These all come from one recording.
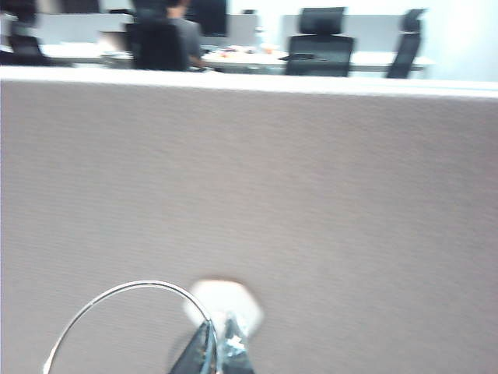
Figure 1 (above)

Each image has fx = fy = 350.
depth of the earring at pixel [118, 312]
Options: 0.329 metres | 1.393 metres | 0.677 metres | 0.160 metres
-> 0.160 metres
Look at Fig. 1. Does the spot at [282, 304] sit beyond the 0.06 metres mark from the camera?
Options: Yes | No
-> Yes
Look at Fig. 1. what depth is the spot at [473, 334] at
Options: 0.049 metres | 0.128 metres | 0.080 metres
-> 0.128 metres
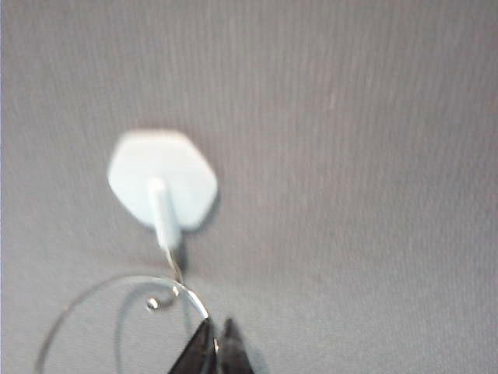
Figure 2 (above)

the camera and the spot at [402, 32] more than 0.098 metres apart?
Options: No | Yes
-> No
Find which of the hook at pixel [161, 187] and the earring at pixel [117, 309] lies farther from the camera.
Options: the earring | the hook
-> the earring
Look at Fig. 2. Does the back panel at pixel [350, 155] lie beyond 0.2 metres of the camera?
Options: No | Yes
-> No
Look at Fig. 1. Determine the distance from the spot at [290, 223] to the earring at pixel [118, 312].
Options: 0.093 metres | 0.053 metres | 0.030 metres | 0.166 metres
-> 0.093 metres
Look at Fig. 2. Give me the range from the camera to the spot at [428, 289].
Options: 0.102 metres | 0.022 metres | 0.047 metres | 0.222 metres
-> 0.102 metres
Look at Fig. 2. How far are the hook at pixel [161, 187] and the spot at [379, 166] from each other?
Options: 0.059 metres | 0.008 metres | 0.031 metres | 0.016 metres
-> 0.059 metres
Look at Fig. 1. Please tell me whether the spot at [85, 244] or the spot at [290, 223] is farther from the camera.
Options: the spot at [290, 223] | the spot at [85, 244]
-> the spot at [85, 244]
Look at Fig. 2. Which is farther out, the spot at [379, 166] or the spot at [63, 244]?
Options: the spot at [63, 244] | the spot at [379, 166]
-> the spot at [63, 244]
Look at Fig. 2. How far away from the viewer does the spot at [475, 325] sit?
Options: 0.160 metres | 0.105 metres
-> 0.105 metres
